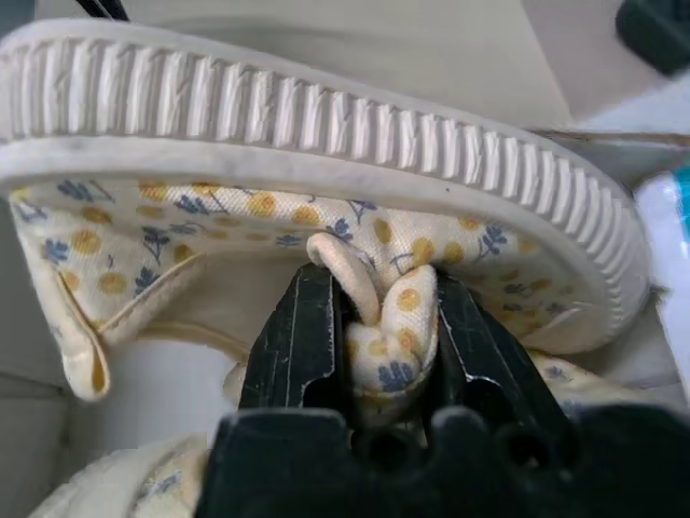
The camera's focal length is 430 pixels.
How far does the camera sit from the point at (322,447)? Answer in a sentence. The camera is 2.2 inches from the point at (322,447).
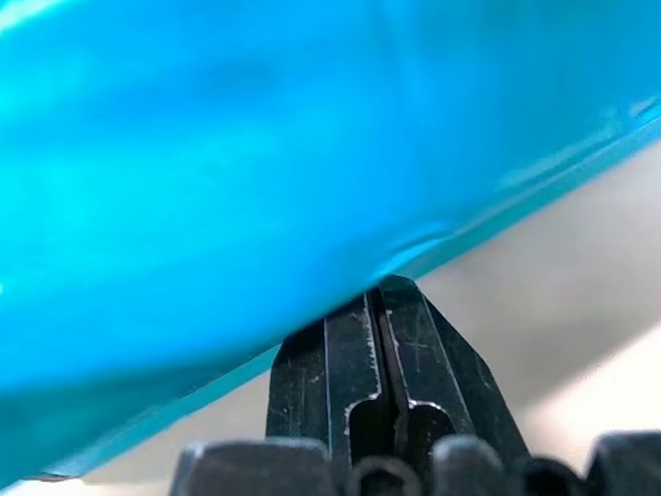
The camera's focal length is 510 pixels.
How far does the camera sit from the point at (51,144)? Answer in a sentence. The camera is 2.6 inches from the point at (51,144).
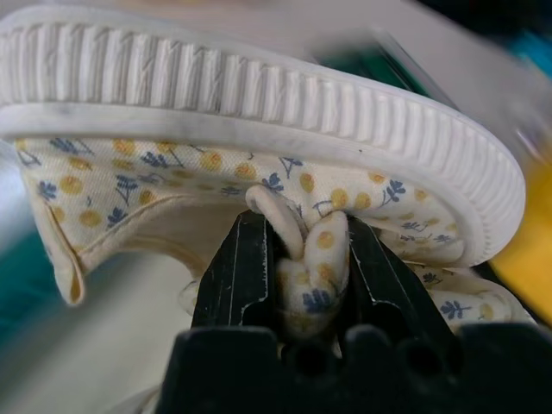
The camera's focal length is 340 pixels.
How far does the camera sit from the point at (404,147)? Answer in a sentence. The camera is 3.2 inches from the point at (404,147).
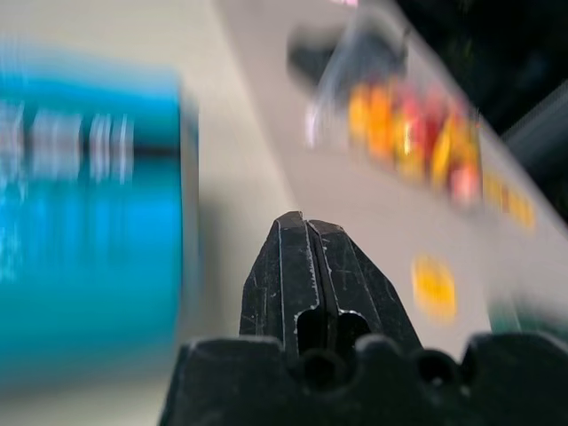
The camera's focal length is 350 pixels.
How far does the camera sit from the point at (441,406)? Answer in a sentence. The camera is 2.0 inches from the point at (441,406).
